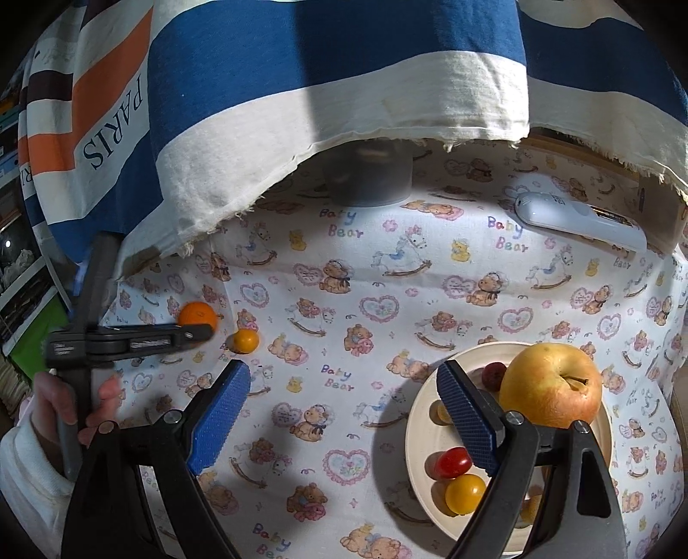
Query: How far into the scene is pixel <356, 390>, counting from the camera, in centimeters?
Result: I'd estimate 23.5 cm.
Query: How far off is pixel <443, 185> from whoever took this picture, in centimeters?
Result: About 23.9 cm from the camera.
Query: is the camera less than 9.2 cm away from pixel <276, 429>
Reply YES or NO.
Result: NO
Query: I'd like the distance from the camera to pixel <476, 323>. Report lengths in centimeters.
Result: Close to 22.4 cm.
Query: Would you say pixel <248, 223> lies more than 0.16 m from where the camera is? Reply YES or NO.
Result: YES
